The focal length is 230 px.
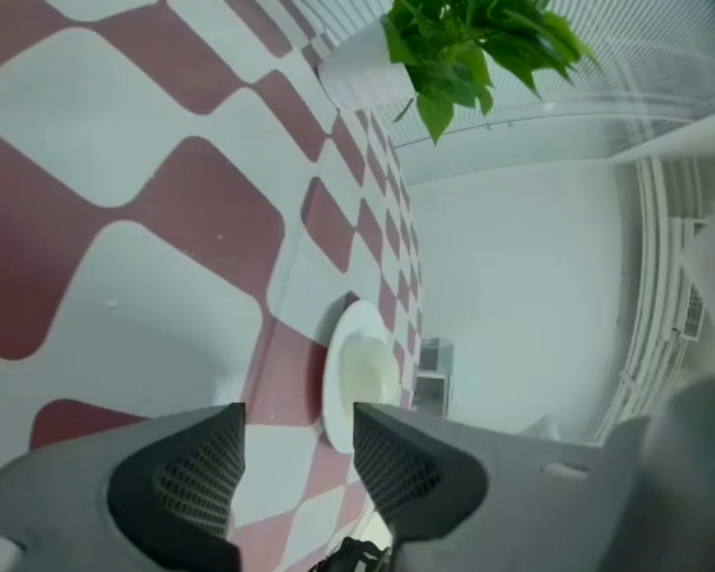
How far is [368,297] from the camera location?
27.9 centimetres

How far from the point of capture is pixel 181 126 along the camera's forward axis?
0.264ft

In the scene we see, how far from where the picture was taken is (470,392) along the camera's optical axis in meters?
2.62

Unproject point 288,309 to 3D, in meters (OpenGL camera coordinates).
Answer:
(-0.046, -0.016, -0.146)

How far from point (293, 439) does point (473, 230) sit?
2.44 meters

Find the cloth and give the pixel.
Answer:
(70, 229)

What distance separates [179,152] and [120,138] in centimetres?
2.9

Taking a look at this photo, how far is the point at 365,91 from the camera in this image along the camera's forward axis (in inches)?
8.86

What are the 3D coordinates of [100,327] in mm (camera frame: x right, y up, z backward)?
(-91, -14, -49)

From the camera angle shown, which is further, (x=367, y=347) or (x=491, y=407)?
(x=491, y=407)

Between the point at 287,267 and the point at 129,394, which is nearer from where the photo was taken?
the point at 129,394

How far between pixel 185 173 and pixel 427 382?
3.12m

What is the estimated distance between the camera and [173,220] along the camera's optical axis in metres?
0.08

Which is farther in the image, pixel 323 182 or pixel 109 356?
pixel 323 182

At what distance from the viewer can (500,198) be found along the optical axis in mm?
1984

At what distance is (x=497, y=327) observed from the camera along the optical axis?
7.658 ft

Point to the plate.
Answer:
(358, 373)

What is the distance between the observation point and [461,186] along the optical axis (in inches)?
81.37

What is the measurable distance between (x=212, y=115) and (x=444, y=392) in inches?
98.45
